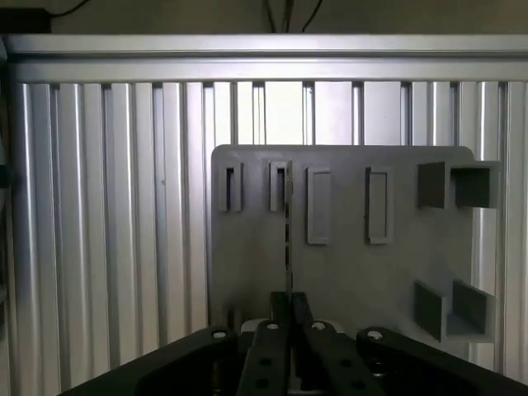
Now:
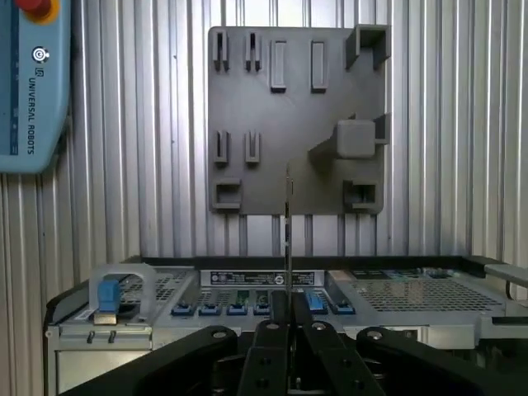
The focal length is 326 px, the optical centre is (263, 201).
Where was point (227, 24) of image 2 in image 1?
[240, 141]
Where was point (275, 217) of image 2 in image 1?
out of view
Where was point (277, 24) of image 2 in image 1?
[315, 139]
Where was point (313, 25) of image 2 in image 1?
[368, 140]
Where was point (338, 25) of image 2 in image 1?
[405, 140]
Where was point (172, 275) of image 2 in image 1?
out of view
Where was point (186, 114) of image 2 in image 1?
[179, 274]
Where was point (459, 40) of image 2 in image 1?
out of view
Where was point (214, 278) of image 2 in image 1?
out of view
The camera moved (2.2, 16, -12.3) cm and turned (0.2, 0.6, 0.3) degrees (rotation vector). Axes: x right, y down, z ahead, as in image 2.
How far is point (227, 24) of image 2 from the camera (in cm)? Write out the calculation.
Same point in image 1: (240, 141)
Lens distortion: small
With the camera's turn undone = (240, 141) rotated by (-0.2, -0.6, -0.3) degrees = (236, 142)
Parallax in y = 142 − 24 = 118 px
Pixels from centre = 142 − 201 = -59 px
Depth = (focal length × move down − pixels from centre × move ahead) ÷ parallax = (326 × 16 − (-59) × (-12.3)) ÷ 118 = (5216 − 725.7) ÷ 118 = 4490.3 ÷ 118 = 38.1 cm
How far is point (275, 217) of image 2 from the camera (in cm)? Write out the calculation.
Same point in image 1: out of view, so can't triangulate
Depth ≈ 38.8 cm
